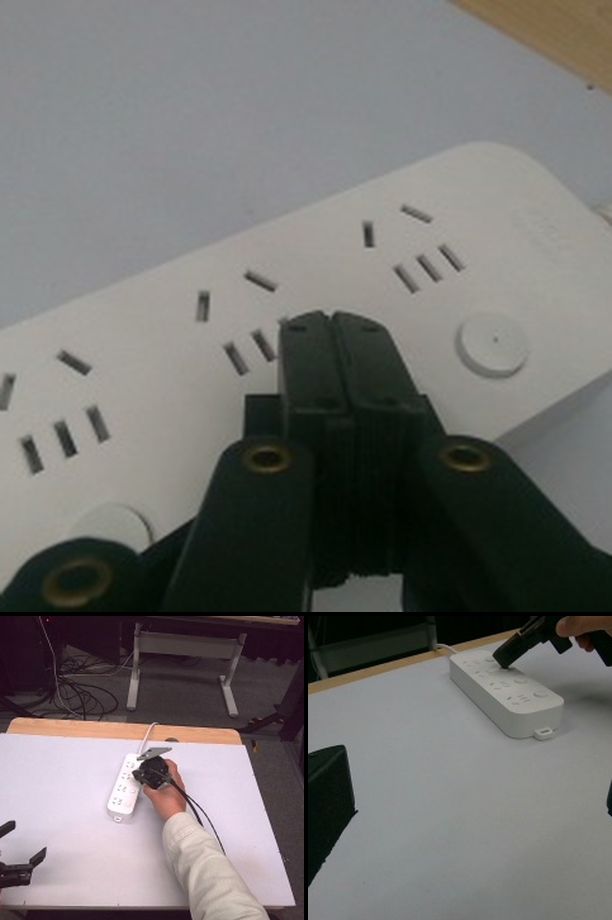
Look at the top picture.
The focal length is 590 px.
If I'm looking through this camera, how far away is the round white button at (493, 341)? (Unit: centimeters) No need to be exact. It's about 12 cm away.
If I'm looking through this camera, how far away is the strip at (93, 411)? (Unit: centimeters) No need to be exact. It's about 11 cm away.
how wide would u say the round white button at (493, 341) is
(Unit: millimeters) Something like 15 mm.
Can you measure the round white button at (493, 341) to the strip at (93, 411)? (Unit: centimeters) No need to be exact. ~8 cm
